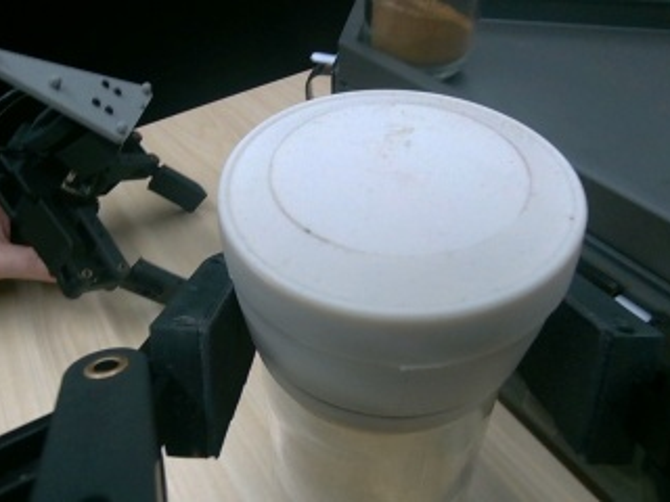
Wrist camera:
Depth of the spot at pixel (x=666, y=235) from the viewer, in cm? 11.5 centimetres
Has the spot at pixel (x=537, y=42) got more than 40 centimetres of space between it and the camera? nope
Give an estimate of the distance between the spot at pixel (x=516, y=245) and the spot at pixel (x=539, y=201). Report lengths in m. 0.009 metres
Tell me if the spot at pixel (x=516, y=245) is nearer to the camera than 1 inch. nope
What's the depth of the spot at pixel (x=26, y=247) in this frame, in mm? 231 millimetres
